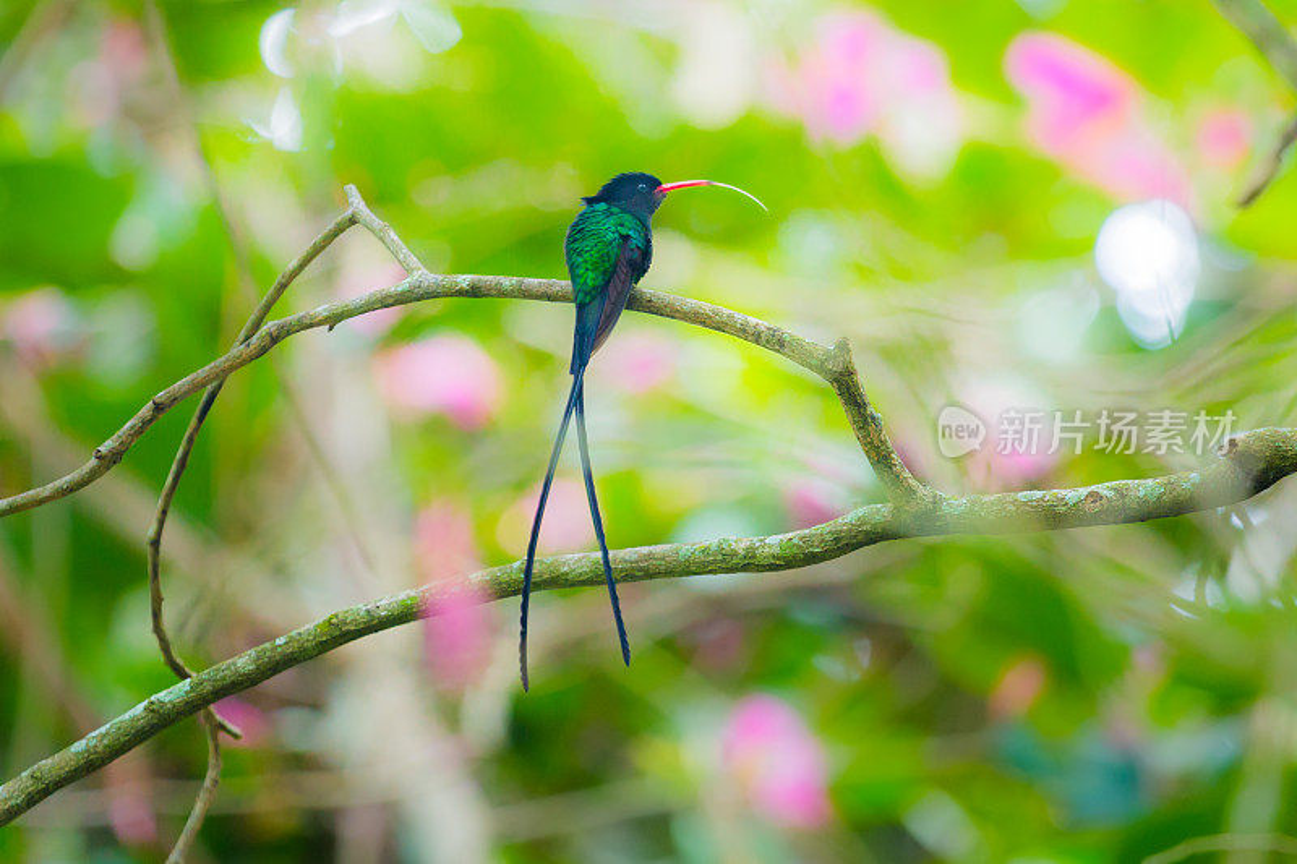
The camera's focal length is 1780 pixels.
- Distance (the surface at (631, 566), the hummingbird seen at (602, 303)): 13 centimeters
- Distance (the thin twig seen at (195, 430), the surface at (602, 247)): 19 centimeters
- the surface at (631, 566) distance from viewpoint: 66 centimeters
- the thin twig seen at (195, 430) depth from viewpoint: 70 centimeters
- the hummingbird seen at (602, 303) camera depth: 74 centimeters
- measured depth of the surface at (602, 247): 77 centimeters
